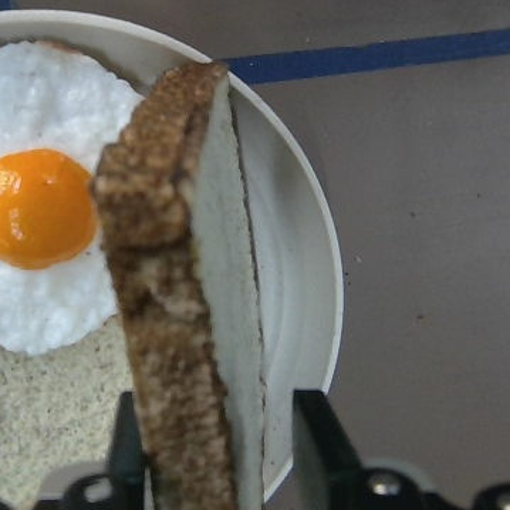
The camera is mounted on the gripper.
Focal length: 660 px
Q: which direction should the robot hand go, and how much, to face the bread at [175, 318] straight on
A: left: 1.2 centimetres, then up: 4.2 centimetres
